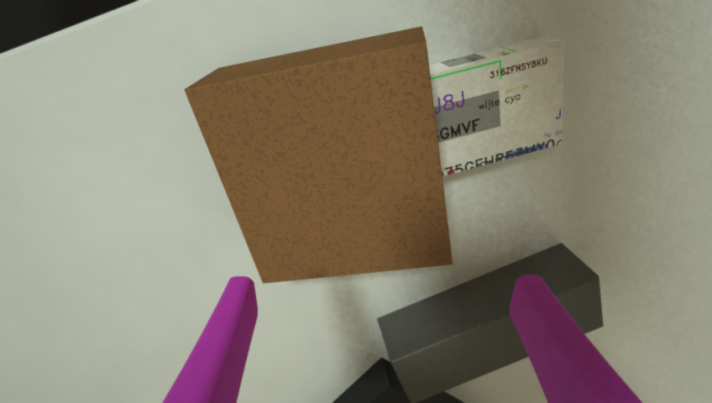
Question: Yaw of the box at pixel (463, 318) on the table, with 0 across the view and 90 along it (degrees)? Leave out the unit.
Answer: 20

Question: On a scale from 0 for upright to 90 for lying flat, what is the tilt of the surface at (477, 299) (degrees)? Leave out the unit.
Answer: 0

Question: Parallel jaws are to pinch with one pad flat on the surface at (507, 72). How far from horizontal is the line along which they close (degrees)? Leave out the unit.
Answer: 90

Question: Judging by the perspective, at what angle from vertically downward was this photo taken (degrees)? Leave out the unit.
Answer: 29

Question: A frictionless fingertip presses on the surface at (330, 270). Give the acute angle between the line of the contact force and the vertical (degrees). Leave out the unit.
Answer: 16

